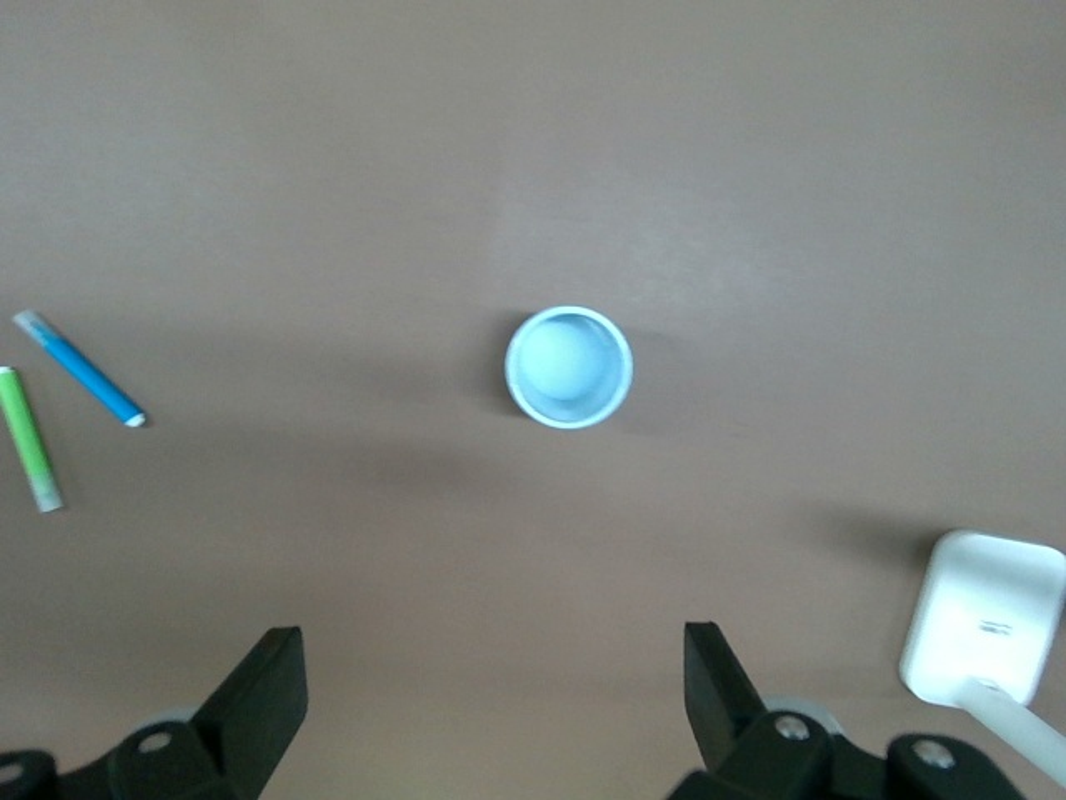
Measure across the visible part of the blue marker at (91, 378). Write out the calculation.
Actual size ~ 13.8 cm
Edges: (20, 312), (141, 425)
Apparent size = sqrt((141 - 20)**2 + (425 - 312)**2) = 166 px
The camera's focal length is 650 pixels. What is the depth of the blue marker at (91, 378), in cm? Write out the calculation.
Depth = focal length * actual size / apparent size = 650 * 13.8 / 166 = 54.0 cm
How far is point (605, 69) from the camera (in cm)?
52.4
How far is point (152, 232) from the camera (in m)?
0.543
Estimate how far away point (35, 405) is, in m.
0.566
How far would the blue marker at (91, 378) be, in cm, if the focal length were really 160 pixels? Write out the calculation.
Depth = focal length * actual size / apparent size = 160 * 13.8 / 166 = 13.3 cm
